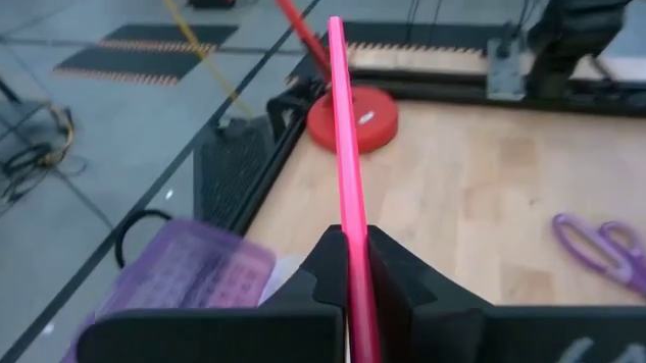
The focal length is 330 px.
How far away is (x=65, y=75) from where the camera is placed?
115.87 inches

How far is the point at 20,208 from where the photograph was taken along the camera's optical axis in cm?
186.4

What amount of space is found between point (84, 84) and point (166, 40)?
0.839m

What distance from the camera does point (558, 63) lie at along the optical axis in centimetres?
45.8

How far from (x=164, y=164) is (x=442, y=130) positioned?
181.0cm

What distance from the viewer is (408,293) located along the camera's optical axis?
6.3cm

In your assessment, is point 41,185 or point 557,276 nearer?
point 557,276

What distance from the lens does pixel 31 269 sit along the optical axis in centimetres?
156.0

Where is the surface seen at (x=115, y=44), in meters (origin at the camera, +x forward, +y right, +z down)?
(3.290, -2.065, -1.369)

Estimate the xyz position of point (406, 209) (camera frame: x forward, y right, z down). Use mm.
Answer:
(415, 105, 35)

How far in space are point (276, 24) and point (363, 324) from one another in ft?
10.918

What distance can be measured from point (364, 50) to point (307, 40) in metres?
0.259

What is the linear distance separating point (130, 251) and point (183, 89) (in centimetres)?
139.9

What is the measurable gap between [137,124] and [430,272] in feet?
8.451

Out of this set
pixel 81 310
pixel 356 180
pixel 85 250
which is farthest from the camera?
pixel 85 250

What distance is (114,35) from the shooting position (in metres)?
3.464

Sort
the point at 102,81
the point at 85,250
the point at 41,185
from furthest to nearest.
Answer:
the point at 102,81
the point at 41,185
the point at 85,250

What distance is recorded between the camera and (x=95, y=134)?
225.2 cm

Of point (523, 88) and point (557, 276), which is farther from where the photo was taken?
point (523, 88)

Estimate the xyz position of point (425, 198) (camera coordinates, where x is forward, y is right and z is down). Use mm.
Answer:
(422, 131, 22)

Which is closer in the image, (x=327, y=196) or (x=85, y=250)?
(x=327, y=196)

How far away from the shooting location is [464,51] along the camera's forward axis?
644mm

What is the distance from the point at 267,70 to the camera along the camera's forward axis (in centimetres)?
249.1
